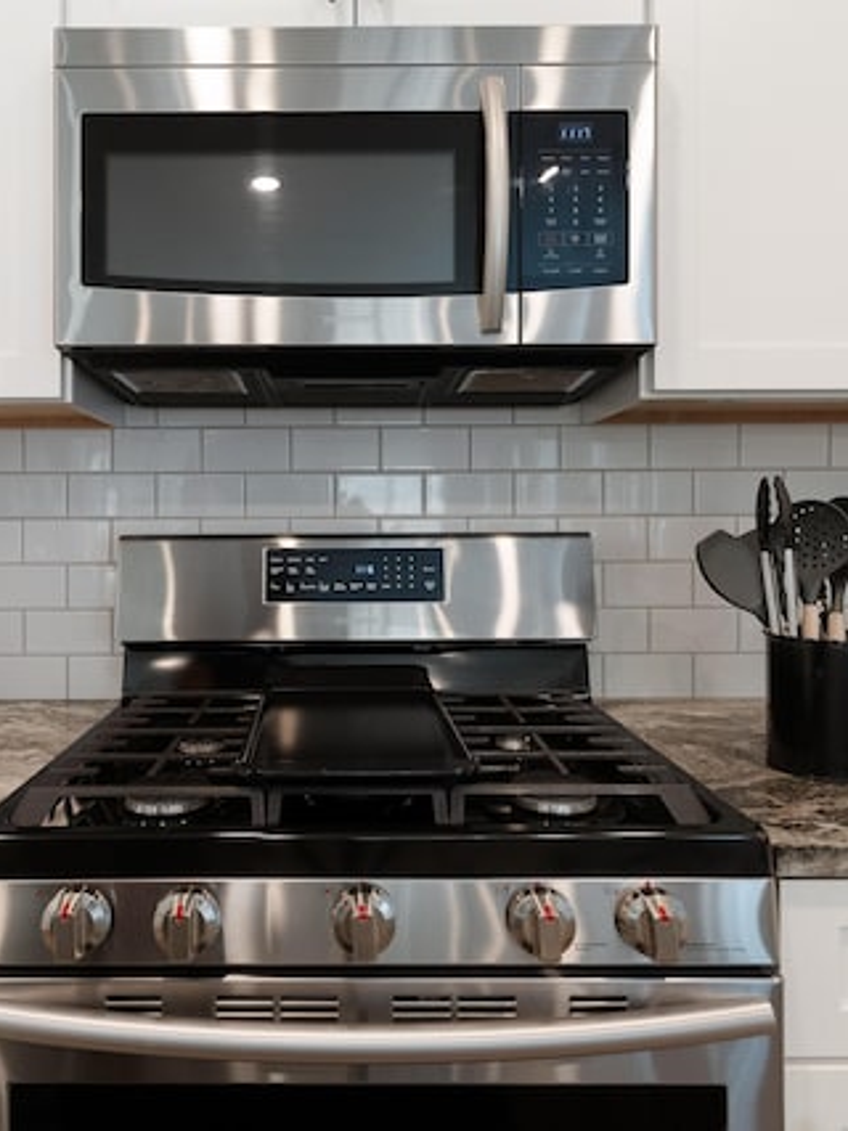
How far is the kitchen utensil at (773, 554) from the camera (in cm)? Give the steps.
Edges: (771, 476), (778, 635)
Physical size ~ 21.0 cm
Size in the image = sqrt((778 - 771)**2 + (635 - 476)**2) = 159 px
Focal length ~ 950 px
Depth = focal length * physical size / size in the image = 950 * 21.0 / 159 = 125.5 cm
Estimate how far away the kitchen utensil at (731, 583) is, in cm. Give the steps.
Edges: (749, 530), (763, 626)
Physical size ~ 13.3 cm
Size in the image = sqrt((763 - 749)**2 + (626 - 530)**2) = 97 px
Depth = focal length * physical size / size in the image = 950 * 13.3 / 97 = 130.3 cm
